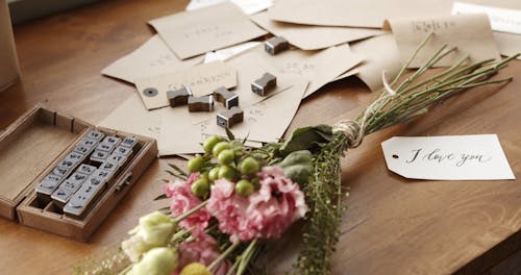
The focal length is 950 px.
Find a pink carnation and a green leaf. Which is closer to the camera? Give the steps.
Pink carnation: pixel (257, 206), depth ~ 64.9 cm
Green leaf: pixel (306, 139), depth ~ 75.1 cm
Compare the depths: 64.9 < 75.1
Closer to the camera: pink carnation
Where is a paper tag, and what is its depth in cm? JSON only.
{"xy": [447, 157], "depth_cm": 79.1}
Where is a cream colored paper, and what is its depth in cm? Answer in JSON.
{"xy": [204, 122], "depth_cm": 82.6}
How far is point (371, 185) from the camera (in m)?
0.769
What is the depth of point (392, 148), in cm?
80.0
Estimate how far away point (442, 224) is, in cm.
73.5
